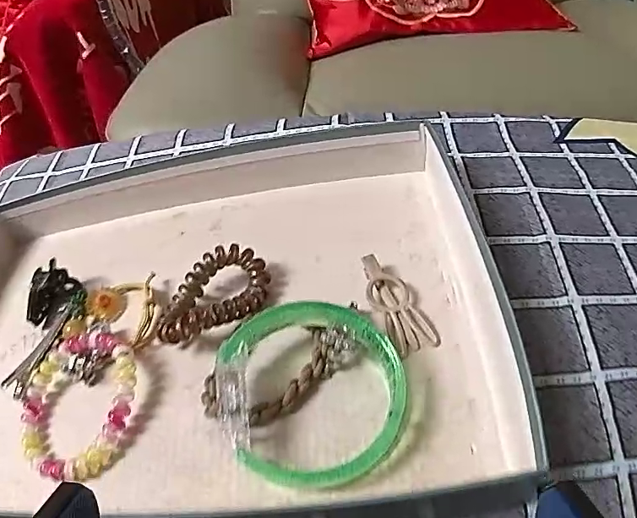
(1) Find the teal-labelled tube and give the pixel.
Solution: not in view
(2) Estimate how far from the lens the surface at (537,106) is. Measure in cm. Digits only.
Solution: 55.1
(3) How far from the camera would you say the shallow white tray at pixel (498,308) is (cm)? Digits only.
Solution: 19.4
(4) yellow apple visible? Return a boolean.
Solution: false
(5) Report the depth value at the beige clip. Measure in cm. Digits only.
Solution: 23.1
